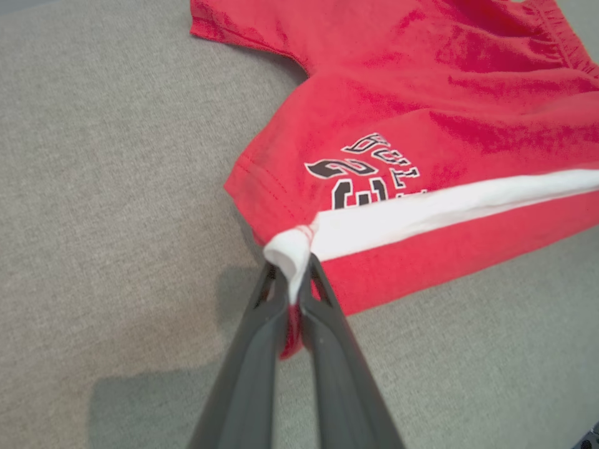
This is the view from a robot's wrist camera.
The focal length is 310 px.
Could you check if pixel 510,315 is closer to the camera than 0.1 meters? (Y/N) N
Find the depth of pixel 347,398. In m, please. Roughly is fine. 0.06 meters
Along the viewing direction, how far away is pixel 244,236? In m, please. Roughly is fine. 0.19 meters
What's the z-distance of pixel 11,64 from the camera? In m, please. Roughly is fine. 0.20 meters
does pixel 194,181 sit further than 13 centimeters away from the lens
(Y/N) Y
